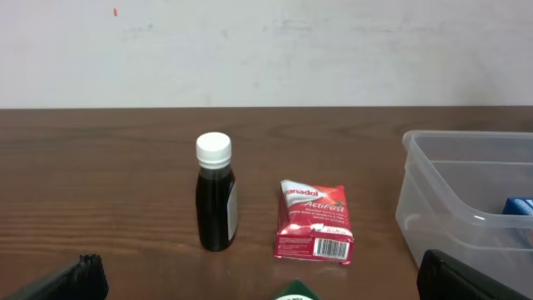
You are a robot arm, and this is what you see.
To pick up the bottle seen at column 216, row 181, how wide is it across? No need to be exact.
4 cm
